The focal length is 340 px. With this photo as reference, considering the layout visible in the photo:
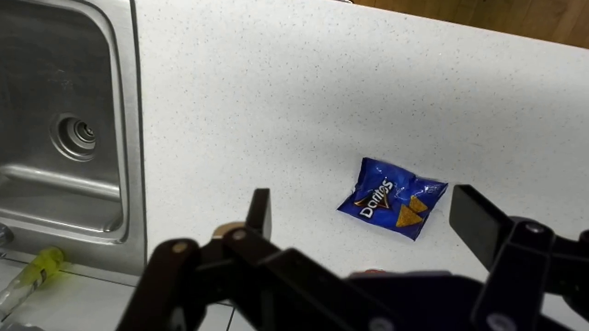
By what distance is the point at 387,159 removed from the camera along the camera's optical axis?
54.7 cm

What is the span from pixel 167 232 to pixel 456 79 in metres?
0.578

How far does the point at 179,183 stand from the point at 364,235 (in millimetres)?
350

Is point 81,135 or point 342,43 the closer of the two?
point 342,43

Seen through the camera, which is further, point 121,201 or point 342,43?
point 121,201

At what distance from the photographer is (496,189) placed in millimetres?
550

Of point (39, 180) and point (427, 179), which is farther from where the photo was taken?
point (39, 180)

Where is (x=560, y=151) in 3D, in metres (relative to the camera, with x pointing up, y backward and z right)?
(0.016, -0.512, 0.400)

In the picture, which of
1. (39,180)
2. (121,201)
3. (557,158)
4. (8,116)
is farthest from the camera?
(39,180)

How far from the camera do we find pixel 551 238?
10.6 centimetres

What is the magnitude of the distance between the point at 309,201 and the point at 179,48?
32.6cm

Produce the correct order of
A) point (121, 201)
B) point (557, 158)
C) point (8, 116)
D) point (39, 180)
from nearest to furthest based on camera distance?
point (557, 158), point (121, 201), point (8, 116), point (39, 180)

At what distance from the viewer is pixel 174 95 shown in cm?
53.7

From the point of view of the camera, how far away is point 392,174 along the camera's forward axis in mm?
528

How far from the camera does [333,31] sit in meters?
0.472

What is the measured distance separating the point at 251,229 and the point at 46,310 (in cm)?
75.9

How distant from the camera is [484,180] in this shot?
0.546 metres

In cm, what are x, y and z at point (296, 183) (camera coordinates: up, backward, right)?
(-3.8, -58.4, -0.3)

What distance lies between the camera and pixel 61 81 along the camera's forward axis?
0.666 meters

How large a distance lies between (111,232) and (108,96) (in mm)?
275

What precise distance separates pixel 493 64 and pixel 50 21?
27.82 inches

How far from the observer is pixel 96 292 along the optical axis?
0.703 metres

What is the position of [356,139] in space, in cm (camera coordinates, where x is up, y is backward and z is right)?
(3.5, -53.8, 9.5)
